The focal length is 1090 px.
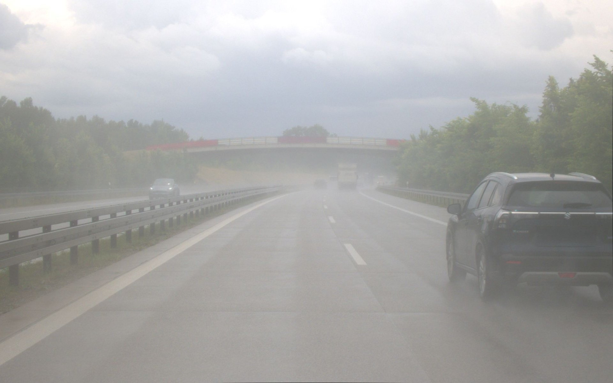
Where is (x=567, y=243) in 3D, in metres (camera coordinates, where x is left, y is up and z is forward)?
(-2.67, -0.57, 11.10)

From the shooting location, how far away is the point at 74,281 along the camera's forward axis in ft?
52.5

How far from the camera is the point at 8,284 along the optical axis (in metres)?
15.4

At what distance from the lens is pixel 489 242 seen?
11.2 metres

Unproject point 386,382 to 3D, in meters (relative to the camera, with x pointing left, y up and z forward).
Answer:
(-0.60, -1.41, 7.96)

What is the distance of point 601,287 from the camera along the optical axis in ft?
36.2

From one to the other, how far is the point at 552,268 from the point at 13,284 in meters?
7.52

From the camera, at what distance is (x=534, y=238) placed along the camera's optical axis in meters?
11.0

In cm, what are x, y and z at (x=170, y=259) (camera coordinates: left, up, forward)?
(247, -131, 2016)

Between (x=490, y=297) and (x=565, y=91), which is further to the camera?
(x=565, y=91)

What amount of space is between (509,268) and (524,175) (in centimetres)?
97

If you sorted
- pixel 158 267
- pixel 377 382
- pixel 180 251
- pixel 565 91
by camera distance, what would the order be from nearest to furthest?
pixel 377 382 < pixel 158 267 < pixel 180 251 < pixel 565 91

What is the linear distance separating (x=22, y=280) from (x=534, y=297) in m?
7.35

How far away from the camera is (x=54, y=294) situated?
46.1 feet

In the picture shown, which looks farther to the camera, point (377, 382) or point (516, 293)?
point (516, 293)

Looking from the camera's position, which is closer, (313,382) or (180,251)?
(313,382)

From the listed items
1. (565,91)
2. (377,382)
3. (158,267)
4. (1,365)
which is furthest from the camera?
(565,91)

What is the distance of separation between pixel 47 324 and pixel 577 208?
5454 mm

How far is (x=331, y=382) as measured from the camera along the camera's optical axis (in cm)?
809

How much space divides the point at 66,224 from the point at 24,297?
226cm

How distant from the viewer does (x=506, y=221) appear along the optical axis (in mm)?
11067

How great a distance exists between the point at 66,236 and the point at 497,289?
7152 millimetres

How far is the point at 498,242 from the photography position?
1116cm
